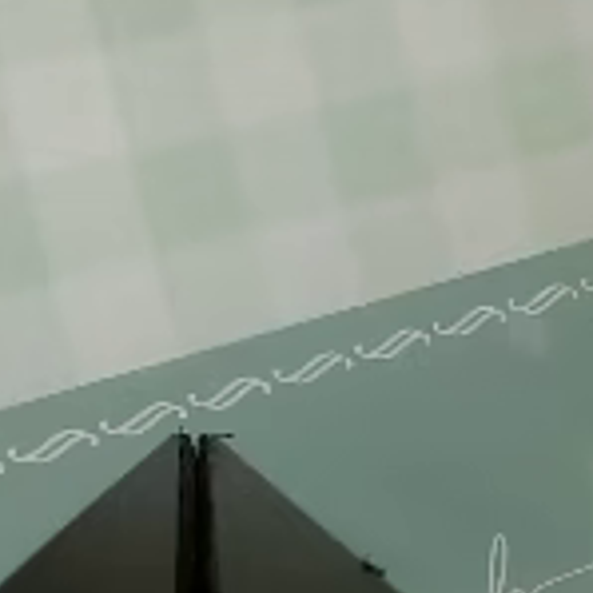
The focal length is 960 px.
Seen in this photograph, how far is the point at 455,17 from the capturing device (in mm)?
395

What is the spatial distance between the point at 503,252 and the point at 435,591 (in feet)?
0.458

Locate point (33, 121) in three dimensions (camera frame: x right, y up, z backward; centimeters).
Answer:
(-9.4, 6.3, -33.9)

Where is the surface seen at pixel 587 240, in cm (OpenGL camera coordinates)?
(12.1, 2.3, -41.3)

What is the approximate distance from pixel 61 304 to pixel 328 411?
0.111m

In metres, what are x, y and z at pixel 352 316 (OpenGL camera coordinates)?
(0.022, -0.008, -0.378)

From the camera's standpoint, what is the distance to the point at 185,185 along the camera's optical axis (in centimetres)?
35.7

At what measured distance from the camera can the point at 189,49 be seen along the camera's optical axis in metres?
0.359

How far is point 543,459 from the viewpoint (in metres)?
0.404

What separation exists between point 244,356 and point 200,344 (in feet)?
0.058

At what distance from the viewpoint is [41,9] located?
34.1 centimetres

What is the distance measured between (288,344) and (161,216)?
2.72 inches

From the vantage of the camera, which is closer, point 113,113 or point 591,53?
point 113,113

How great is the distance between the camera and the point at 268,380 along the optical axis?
0.366 metres

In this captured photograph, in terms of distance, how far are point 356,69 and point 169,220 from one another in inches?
3.80

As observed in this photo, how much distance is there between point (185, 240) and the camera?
1.170 feet

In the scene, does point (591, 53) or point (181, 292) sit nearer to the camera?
point (181, 292)

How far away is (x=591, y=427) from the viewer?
412mm

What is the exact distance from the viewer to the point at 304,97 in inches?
14.70

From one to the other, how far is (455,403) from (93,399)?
146mm
